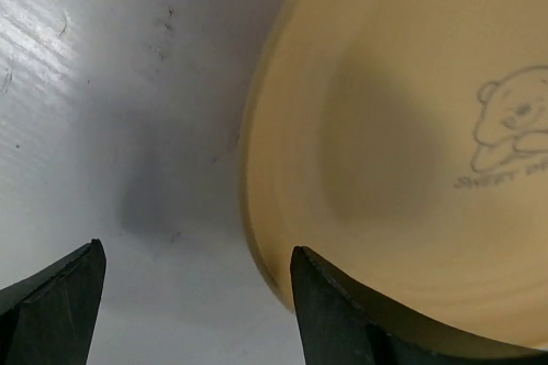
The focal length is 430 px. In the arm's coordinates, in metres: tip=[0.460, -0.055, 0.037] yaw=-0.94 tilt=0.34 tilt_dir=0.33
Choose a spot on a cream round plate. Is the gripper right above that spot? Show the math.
Cream round plate: pixel (404, 135)
Spot straight below the gripper: (193, 218)
Error right in the picture ≈ 0.076 m
Error up in the picture ≈ 0.034 m
Picture right, in the arm's axes = (cos(yaw), sin(yaw)) = (cos(-0.94), sin(-0.94)) = (0.590, -0.808)
Picture up, in the arm's axes = (-sin(yaw), cos(yaw)) = (0.808, 0.590)
Move = error right * picture right + error up * picture up = 0.076 * (0.590, -0.808) + 0.034 * (0.808, 0.590) = (0.072, -0.041) m
New position = tip + move = (0.460, -0.055) + (0.072, -0.041) = (0.532, -0.096) m
Distance to move = sqrt(0.072^2 + (-0.041)^2) = 0.083 m
Lined up (within 0.02 m)? 0.083 >= 0.02, so no
